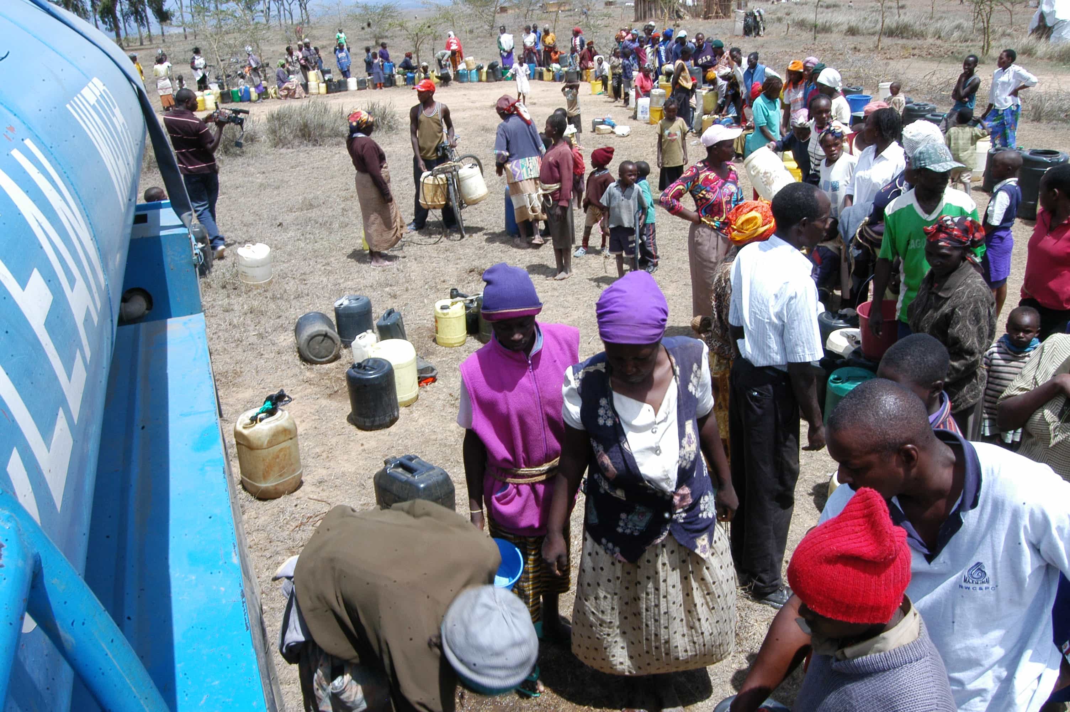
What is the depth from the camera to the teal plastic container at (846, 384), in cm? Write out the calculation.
Edges: (824, 422), (875, 374)
Real size across the view ≈ 40.6 cm
Size in the image = √((875 − 824)² + (422 − 374)²) = 70 px
Focal length ≈ 750 px
Distance from the camera = focal length × real size / size in the image = 750 × 40.6 / 70 = 435.0 cm
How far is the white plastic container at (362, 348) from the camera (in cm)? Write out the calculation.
Edges: (370, 329), (354, 362)
Real size across the view ≈ 29.7 cm
Size in the image = √((370 − 354)² + (362 − 329)²) = 37 px
Distance from the camera = focal length × real size / size in the image = 750 × 29.7 / 37 = 602.0 cm
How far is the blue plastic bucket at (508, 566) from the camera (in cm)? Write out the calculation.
Edges: (508, 541), (508, 589)
Real size across the view ≈ 18.1 cm
Size in the image = 589 − 541 = 48 px
Distance from the camera = focal length × real size / size in the image = 750 × 18.1 / 48 = 282.8 cm
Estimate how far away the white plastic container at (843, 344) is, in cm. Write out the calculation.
Edges: (826, 343), (861, 343)
Real size across the view ≈ 22.5 cm
Size in the image = 861 − 826 = 35 px
Distance from the camera = focal length × real size / size in the image = 750 × 22.5 / 35 = 482.1 cm
